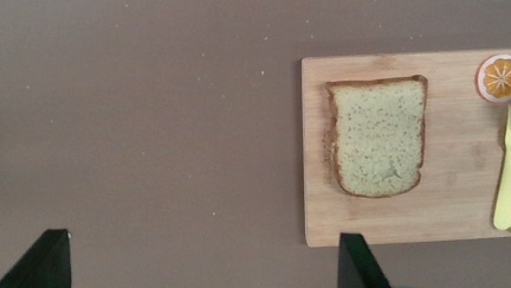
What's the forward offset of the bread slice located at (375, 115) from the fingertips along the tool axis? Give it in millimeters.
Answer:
362 millimetres
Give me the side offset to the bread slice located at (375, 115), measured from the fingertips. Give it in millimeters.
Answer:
right 173 millimetres
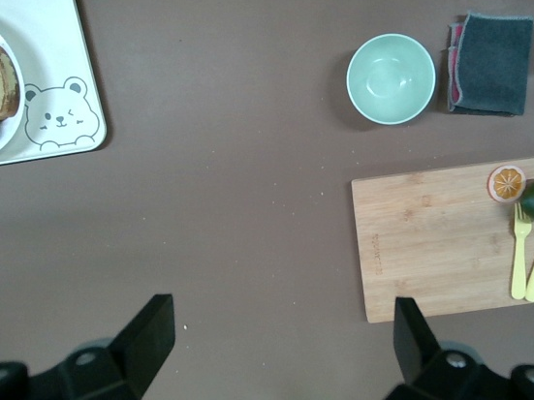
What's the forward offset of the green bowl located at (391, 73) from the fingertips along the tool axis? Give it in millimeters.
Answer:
394 millimetres
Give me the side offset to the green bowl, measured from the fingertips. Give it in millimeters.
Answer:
right 127 millimetres
